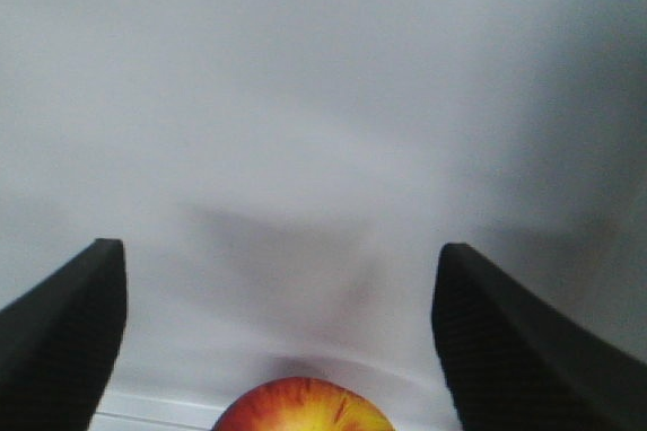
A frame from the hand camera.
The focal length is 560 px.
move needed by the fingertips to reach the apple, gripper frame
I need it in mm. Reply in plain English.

Measured from the fingertips in the gripper frame, the apple lies 5 mm to the right, 76 mm down and 41 mm forward.

